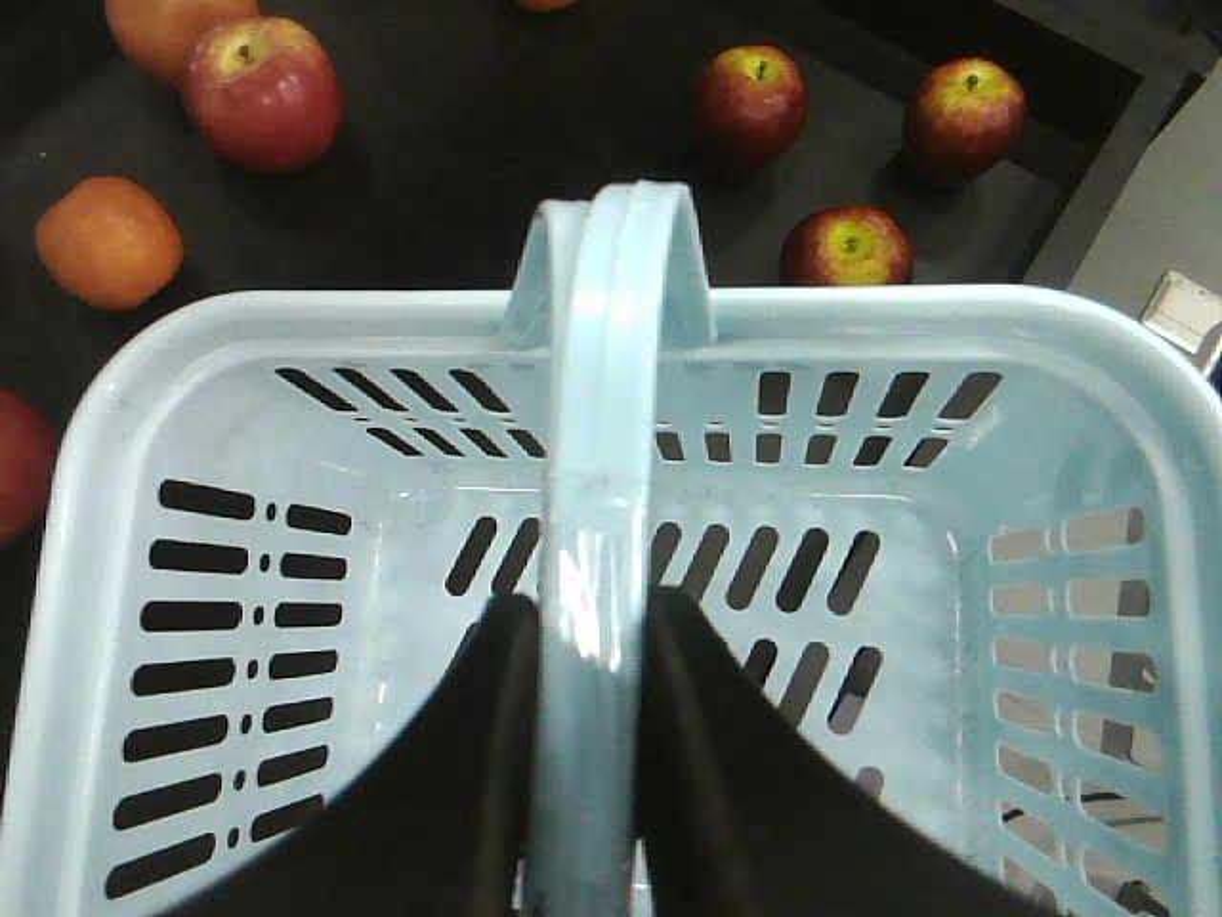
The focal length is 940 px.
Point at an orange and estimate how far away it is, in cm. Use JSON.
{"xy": [107, 239], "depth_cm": 53.0}
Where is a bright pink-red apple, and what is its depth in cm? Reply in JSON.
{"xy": [846, 247], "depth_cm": 52.6}
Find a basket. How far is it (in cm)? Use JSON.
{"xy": [936, 501], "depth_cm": 32.3}
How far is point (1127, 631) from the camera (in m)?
0.22
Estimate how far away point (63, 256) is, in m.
0.53
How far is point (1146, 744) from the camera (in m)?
0.22
